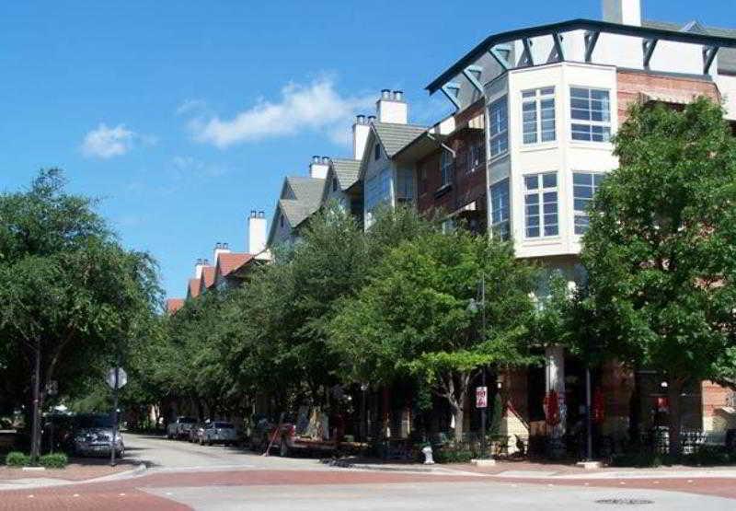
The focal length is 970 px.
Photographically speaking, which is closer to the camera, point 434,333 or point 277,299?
point 434,333

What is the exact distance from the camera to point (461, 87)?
4462 cm

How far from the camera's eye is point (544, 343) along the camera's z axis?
31891 millimetres

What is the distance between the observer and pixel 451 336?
3109cm

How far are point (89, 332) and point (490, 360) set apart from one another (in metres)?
12.3

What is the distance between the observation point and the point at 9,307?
27125 mm

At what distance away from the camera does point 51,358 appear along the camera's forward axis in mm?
30719

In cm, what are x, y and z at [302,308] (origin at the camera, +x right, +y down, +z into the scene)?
(-249, 202, 3675)

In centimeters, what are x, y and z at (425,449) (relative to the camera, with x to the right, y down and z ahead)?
(185, 625, 3130)

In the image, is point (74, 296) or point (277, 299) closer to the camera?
point (74, 296)

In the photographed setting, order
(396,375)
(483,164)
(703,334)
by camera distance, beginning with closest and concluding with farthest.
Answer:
(703,334) < (396,375) < (483,164)

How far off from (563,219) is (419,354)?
839 centimetres

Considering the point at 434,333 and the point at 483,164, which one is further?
the point at 483,164

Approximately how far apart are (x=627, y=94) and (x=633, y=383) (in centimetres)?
1111

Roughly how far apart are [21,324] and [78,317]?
5.17 feet

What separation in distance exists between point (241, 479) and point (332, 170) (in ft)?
109

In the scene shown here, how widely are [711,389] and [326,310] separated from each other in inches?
591

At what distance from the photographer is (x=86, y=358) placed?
33219 mm

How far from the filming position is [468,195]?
41.2 metres

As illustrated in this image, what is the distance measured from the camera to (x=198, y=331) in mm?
60594

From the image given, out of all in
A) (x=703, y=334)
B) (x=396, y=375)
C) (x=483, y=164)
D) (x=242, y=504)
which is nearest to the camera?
(x=242, y=504)

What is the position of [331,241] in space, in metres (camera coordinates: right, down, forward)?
(-1.40, -0.53, 37.38)

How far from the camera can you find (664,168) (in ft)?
91.8
